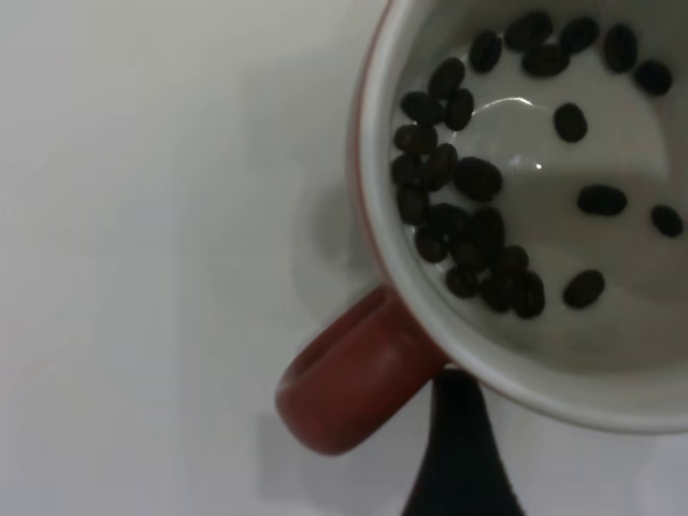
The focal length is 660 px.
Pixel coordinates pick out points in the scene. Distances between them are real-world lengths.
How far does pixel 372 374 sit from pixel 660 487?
4.28 inches

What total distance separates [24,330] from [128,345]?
3.5 cm

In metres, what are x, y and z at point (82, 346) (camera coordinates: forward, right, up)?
(0.212, -0.086, -0.026)

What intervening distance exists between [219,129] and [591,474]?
0.15 meters

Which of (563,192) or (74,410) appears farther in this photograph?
(74,410)

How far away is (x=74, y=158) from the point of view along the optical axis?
207 mm

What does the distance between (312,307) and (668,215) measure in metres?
0.10

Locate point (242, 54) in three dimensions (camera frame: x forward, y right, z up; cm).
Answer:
(19.9, -3.3, 6.4)

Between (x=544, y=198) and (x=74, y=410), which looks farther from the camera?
(x=74, y=410)

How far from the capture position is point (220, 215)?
0.20m

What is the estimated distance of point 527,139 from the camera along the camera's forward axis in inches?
7.48

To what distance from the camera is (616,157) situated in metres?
0.19

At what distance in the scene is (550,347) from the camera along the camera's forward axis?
0.18m

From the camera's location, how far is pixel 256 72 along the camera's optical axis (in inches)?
7.82

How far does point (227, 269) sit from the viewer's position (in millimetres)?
205

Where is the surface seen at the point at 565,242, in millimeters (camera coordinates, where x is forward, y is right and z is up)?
(190, 62, 7)

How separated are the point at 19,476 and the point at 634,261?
0.668 feet

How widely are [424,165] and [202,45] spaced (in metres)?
0.08

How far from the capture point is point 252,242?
20.3cm

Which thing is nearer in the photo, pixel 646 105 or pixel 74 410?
pixel 646 105

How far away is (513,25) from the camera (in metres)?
0.18
